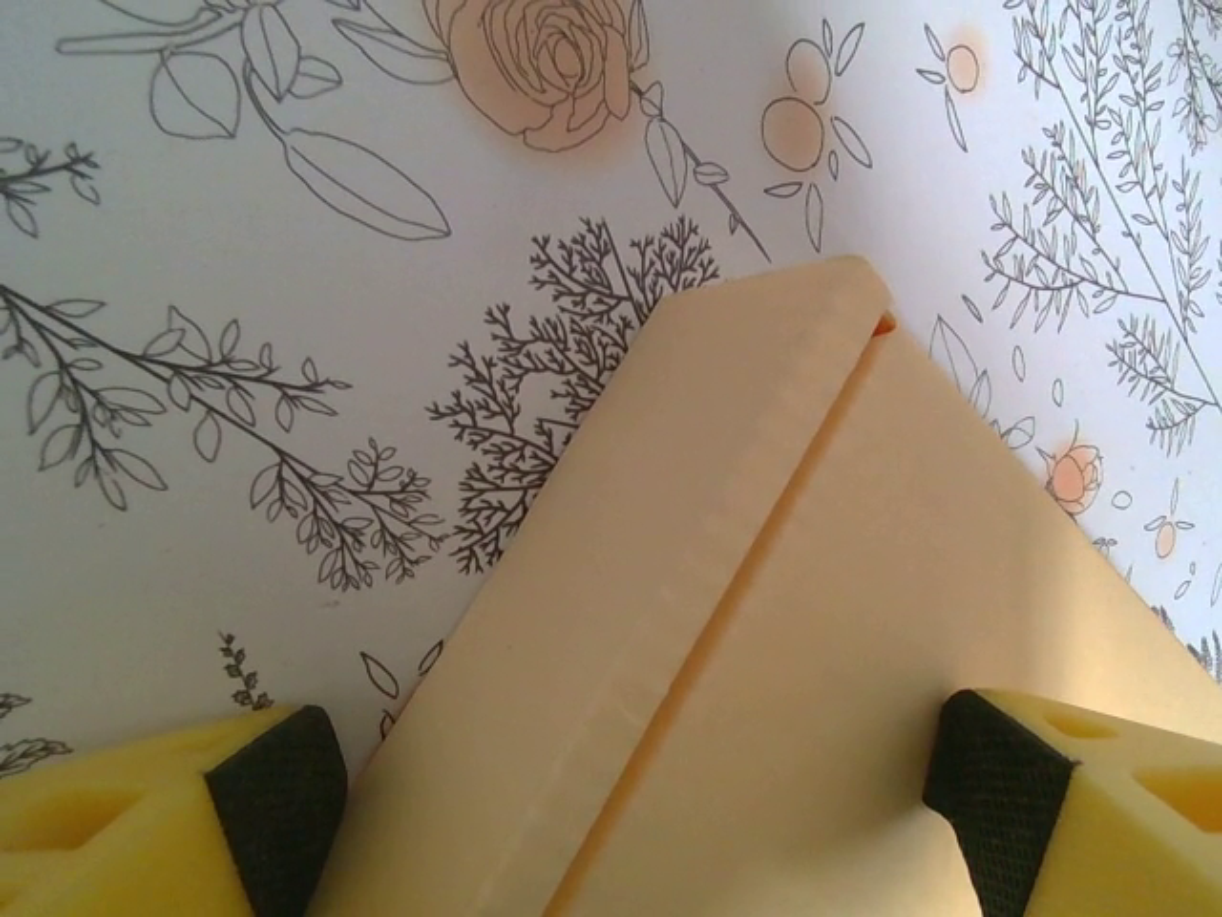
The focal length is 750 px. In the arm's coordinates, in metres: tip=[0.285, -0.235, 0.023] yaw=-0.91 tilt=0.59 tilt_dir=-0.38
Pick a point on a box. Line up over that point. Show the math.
Box: at (802, 629)
Where the gripper would land: (631, 731)
Offset right in the image ≈ 0.011 m
Offset up in the image ≈ 0.018 m
Image right, in the arm's axes = (cos(yaw), sin(yaw)) = (cos(-0.91), sin(-0.91)) = (0.614, -0.790)
Image up, in the arm's axes = (-sin(yaw), cos(yaw)) = (0.790, 0.614)
Move = offset right × image right + offset up × image up = 0.011 × (0.614, -0.790) + 0.018 × (0.790, 0.614) = (0.021, 0.002) m
New position = tip + move = (0.285, -0.235) + (0.021, 0.002) = (0.306, -0.233) m
Length of the move = √(0.021² + 0.002²) = 0.021 m
Lined up before moving (within 0.02 m)? 0.021 ≥ 0.02, so no
